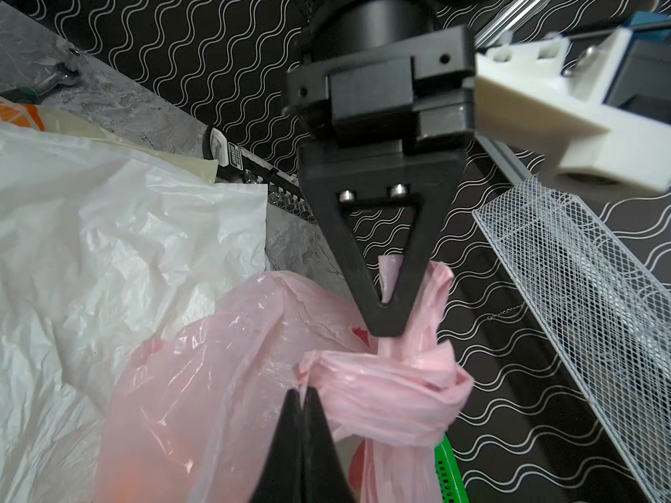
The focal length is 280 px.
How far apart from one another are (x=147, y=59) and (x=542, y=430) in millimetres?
907

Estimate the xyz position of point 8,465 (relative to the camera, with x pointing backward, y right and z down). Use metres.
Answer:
(-0.172, -0.227, 0.140)

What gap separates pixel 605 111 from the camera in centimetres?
11.1

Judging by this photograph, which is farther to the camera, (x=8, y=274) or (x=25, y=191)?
(x=25, y=191)

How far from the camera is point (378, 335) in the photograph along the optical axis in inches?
5.40

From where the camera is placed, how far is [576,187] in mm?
142

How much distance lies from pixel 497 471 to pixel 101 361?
0.58 m

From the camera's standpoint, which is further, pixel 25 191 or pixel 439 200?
pixel 25 191

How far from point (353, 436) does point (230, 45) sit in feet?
2.14

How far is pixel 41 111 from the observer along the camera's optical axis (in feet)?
0.92

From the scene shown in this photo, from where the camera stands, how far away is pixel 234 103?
0.62m

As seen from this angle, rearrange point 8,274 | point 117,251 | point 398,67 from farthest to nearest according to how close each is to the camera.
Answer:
point 117,251 > point 8,274 > point 398,67

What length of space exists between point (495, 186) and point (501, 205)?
181 millimetres

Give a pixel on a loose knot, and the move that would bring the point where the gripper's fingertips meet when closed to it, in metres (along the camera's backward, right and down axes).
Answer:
(383, 391), offset (-0.014, 0.028, 0.000)

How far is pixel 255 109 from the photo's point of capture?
65.0 centimetres

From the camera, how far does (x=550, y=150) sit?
5.08 inches

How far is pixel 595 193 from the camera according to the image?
141 mm

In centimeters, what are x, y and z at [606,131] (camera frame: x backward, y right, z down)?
(-11.2, 9.6, -4.0)
